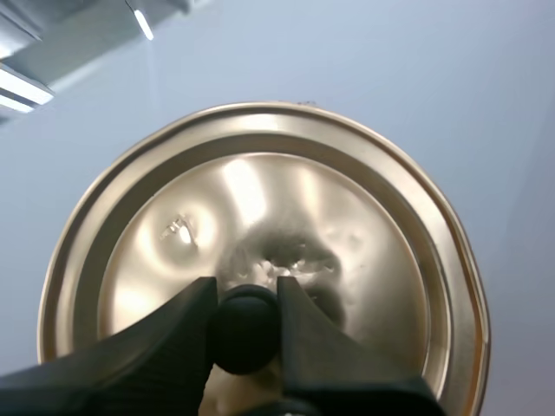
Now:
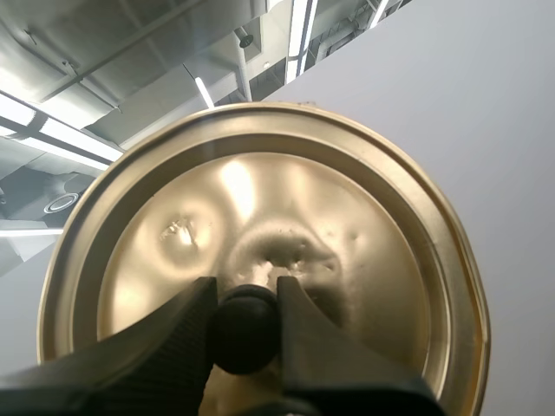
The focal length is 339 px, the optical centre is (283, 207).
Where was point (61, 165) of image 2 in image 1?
out of view
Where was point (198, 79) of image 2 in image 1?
[138, 12]
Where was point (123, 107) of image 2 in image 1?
[47, 39]
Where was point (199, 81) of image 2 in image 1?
[139, 16]
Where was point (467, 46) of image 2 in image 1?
out of view
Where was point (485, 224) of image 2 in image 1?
[442, 179]
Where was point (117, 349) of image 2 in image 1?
on the gripper
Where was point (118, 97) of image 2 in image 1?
[39, 25]
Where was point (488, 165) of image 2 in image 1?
[449, 116]
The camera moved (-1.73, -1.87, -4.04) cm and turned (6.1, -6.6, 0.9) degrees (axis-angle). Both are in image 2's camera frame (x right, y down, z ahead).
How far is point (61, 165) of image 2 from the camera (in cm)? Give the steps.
Match in image 1: out of view, so can't triangulate
Depth by eye ~ 107.0 cm
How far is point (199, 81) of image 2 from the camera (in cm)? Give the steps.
Match in image 1: (139, 16)
Lens distortion: small
With the camera's turn undone = (139, 16) rotated by (-6.1, 6.6, -0.9) degrees = (187, 69)
Parallax in x = 187 - 199 = -12 px
Pixels from centre = 187 - 283 = -96 px
Depth = (focal length * move right - pixels from centre * move ahead) / parallax = (339 * (-1.73) - (-96) * (-4.04)) / (-12) = (-586.47 - 387.84) / (-12) = -974.31 / (-12) = 81.2 cm
